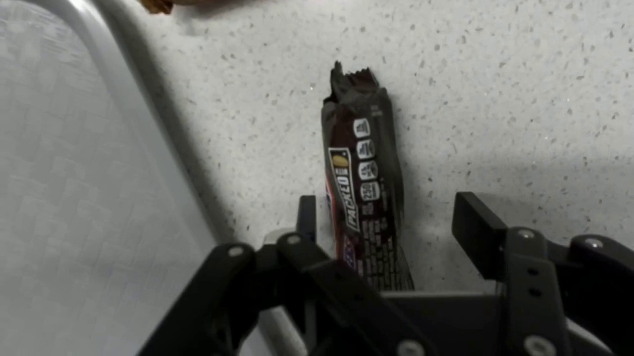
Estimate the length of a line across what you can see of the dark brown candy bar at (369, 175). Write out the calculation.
Physical size ~ 3.2 cm
Edge pixels: (326, 180), (401, 173)
Size in pixels = sqrt((401 - 326)**2 + (180 - 173)**2) = 75 px
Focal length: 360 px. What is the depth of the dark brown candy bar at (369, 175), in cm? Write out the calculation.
Depth = focal length * physical size / size in pixels = 360 * 3.2 / 75 = 15.4 cm
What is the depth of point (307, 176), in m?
0.176
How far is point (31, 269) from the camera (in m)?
0.181
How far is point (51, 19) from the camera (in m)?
0.157
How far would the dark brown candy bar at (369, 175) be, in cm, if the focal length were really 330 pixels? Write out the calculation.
Depth = focal length * physical size / size in pixels = 330 * 3.2 / 75 = 14.1 cm
